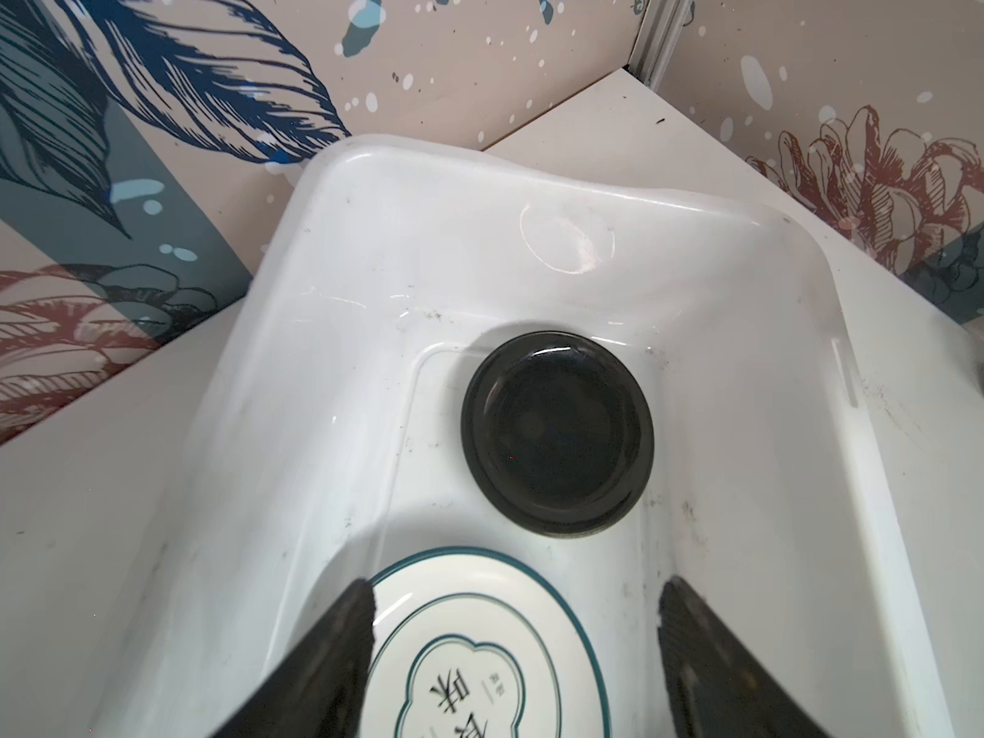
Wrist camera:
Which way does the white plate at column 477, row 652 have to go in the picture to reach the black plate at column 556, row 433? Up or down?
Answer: up
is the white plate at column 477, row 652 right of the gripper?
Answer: No
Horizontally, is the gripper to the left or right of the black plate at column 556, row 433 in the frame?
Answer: left
